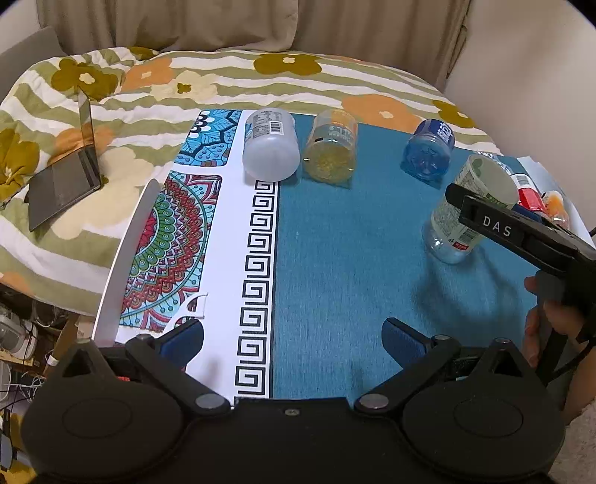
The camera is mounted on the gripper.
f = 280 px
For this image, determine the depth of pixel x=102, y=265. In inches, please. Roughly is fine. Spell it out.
eighteen inches
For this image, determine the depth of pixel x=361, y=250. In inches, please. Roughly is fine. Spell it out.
ten inches
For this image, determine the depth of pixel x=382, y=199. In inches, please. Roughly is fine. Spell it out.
twelve inches
